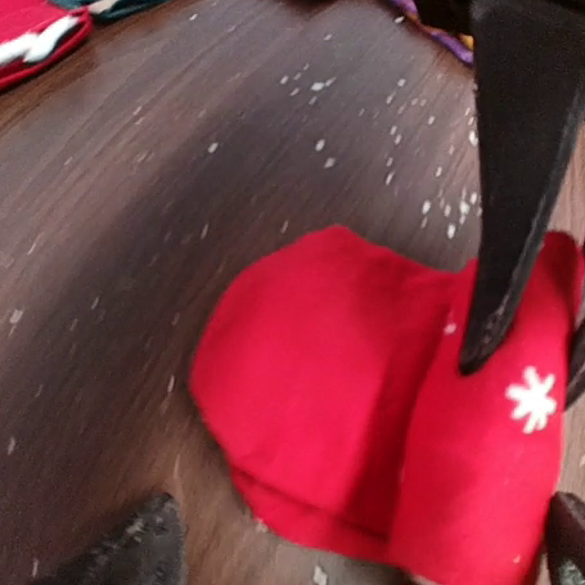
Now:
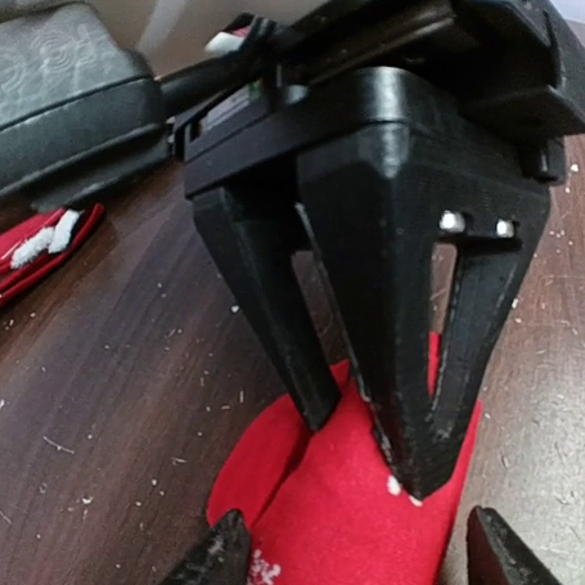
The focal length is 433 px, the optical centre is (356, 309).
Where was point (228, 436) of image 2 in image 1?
[183, 266]
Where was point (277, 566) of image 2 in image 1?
moved
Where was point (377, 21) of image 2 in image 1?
moved
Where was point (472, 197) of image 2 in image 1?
moved
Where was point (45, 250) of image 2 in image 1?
[21, 57]
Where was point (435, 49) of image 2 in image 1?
moved
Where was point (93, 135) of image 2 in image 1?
moved
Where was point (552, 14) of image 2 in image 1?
moved
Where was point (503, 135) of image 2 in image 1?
moved
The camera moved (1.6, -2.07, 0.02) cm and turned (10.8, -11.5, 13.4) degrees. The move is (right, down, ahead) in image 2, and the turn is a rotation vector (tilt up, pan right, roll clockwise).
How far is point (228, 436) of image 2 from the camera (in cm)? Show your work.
Same point in image 1: (183, 266)
Lens distortion: too large to triangulate
Depth by eye ≈ 13.4 cm
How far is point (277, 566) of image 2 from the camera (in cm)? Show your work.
Same point in image 1: it moved, so can't triangulate
Depth by eye ≈ 7.7 cm
